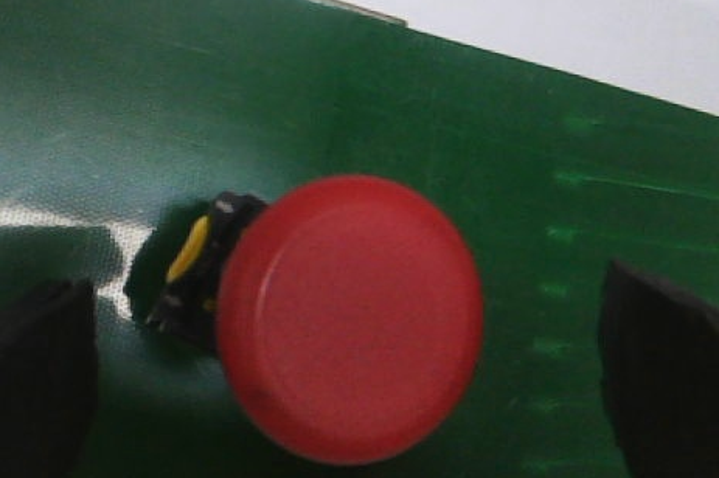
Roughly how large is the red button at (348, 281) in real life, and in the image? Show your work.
Physical size ≈ 4.1 cm
Opposite edges: (348, 176), (348, 464)
Apparent size = 464 - 176 = 288 px
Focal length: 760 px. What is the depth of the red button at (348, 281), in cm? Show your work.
Distance from the camera = focal length * physical size / apparent size = 760 * 4.1 / 288 = 10.8 cm
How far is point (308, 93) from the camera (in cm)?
18.3
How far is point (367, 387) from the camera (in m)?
0.107
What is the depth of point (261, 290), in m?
0.105
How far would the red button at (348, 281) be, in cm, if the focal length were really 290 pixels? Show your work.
Distance from the camera = focal length * physical size / apparent size = 290 * 4.1 / 288 = 4.1 cm
